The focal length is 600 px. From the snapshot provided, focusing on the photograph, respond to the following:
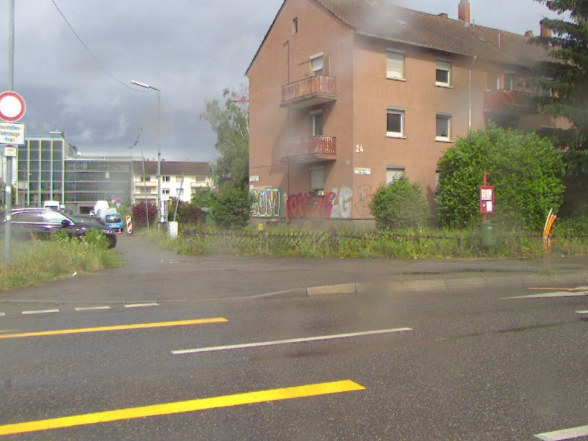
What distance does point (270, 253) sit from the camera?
61.3ft

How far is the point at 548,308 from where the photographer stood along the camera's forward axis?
8.83 meters

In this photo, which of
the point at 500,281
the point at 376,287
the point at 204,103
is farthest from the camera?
the point at 204,103

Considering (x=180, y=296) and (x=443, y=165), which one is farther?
(x=443, y=165)

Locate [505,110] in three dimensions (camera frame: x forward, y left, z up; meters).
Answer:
(34.93, -11.77, 5.96)

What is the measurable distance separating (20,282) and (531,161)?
22.3 metres

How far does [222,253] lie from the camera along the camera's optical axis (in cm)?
1912

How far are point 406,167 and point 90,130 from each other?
68.6ft

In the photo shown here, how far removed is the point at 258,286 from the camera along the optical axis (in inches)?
398

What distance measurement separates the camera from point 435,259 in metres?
14.6

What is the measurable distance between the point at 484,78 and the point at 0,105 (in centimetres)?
3113

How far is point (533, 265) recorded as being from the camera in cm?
1353

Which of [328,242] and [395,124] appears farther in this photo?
[395,124]

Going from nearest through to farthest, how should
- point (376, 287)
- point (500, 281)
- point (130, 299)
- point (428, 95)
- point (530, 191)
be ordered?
point (130, 299) → point (376, 287) → point (500, 281) → point (530, 191) → point (428, 95)

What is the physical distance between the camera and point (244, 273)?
11.7 metres

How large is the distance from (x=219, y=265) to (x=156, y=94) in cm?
1754

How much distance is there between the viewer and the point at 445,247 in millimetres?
17472

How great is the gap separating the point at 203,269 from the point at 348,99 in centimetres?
1785

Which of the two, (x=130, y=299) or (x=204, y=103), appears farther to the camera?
(x=204, y=103)

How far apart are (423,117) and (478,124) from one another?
302 centimetres

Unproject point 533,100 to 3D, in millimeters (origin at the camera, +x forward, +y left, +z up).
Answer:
(31238, -11862, 5789)

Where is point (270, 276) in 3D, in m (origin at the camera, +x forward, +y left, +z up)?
(11.33, 0.46, -1.01)

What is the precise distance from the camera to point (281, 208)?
109 ft
